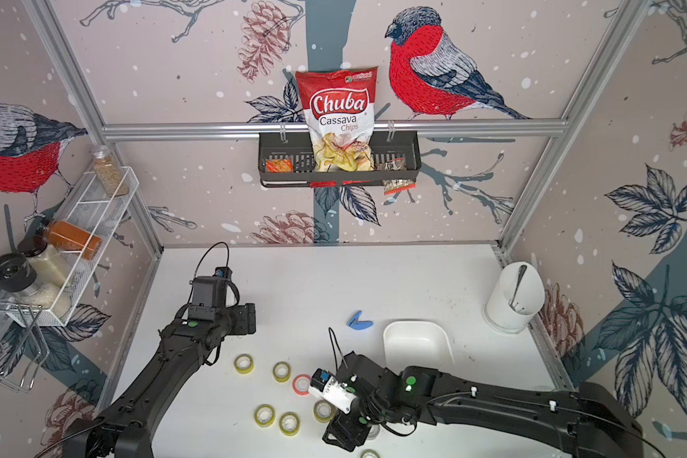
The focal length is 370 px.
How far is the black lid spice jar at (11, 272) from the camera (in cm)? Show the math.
Edge pixels: (2, 289), (20, 254)
Physical size ≈ 6.3 cm
Size in the image = √((20 - 2)² + (289 - 254)²) = 39 px
Distance from the camera = focal length · physical size / size in the image = 370 · 6.3 / 39 = 59.8 cm
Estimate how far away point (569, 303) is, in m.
0.970
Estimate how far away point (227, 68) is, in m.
0.862
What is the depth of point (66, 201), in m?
0.828
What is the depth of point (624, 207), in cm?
79.0
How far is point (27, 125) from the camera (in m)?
0.737
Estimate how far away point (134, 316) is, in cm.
111.7
